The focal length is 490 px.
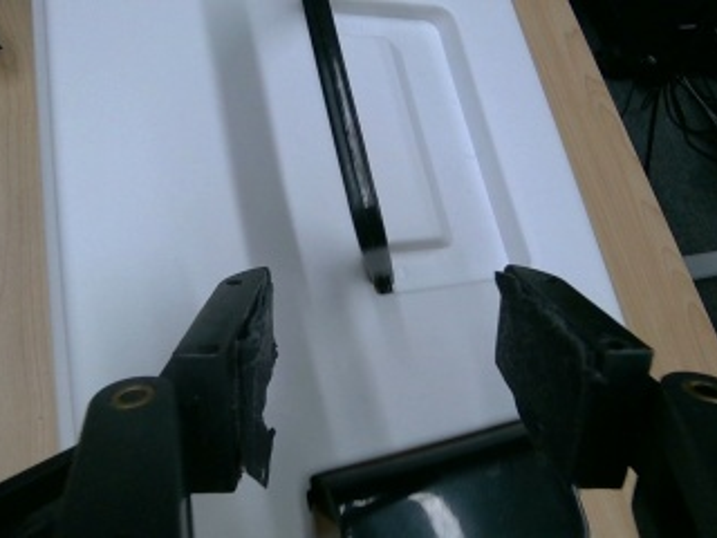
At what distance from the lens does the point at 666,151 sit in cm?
139.6

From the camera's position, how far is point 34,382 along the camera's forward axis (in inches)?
9.07

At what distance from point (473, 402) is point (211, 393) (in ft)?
0.803

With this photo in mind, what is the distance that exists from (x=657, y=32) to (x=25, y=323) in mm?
1592

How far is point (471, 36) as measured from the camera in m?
0.370

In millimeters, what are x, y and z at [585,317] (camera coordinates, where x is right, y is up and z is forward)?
(37, -8, 80)

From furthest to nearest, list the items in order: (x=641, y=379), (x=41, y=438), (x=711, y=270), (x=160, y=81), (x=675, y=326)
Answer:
(x=711, y=270), (x=675, y=326), (x=160, y=81), (x=41, y=438), (x=641, y=379)

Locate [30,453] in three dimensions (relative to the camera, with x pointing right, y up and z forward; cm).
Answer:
(-15.4, -8.7, 22.2)

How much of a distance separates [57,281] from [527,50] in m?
0.371

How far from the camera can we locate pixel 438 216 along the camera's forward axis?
31.9cm

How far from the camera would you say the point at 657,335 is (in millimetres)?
365

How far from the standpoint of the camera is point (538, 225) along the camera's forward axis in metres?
0.343

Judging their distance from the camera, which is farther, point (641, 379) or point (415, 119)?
point (415, 119)

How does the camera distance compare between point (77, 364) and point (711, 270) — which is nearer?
point (77, 364)

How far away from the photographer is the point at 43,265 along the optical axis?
0.807 feet

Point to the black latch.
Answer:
[352,155]

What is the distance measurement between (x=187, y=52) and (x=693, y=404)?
30.4 centimetres

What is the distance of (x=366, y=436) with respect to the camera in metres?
0.263
